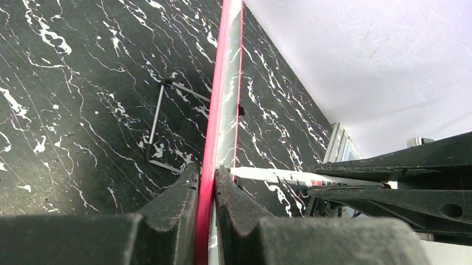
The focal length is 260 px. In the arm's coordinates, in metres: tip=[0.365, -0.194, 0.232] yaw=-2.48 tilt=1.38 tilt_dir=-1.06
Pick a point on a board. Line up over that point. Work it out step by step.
Board: at (224, 105)
Spot straight below the gripper: (92, 216)
Offset right in the image ≈ 0.001 m
Offset up in the image ≈ 0.035 m
Image right, in the arm's axes = (cos(yaw), sin(yaw)) = (cos(-2.48), sin(-2.48)) = (-0.789, -0.614)
Image up, in the arm's axes = (-sin(yaw), cos(yaw)) = (0.614, -0.789)
Move = offset right * image right + offset up * image up = 0.001 * (-0.789, -0.614) + 0.035 * (0.614, -0.789) = (0.021, -0.028) m
New position = tip + move = (0.365, -0.194) + (0.021, -0.028) = (0.386, -0.222) m
Length of the move = sqrt(0.021^2 + (-0.028)^2) = 0.035 m
Already lined up (within 0.02 m)? 0.035 >= 0.02, so no
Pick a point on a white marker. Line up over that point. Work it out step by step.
White marker: at (274, 176)
Spot straight below the gripper: (92, 216)
Offset right in the image ≈ 0.062 m
Offset up in the image ≈ 0.008 m
Image right, in the arm's axes = (cos(yaw), sin(yaw)) = (cos(-2.48), sin(-2.48)) = (-0.789, -0.614)
Image up, in the arm's axes = (-sin(yaw), cos(yaw)) = (0.614, -0.789)
Move = offset right * image right + offset up * image up = 0.062 * (-0.789, -0.614) + 0.008 * (0.614, -0.789) = (-0.044, -0.044) m
New position = tip + move = (0.365, -0.194) + (-0.044, -0.044) = (0.321, -0.238) m
Length of the move = sqrt((-0.044)^2 + (-0.044)^2) = 0.062 m
Already lined up (within 0.02 m)? 0.062 >= 0.02, so no
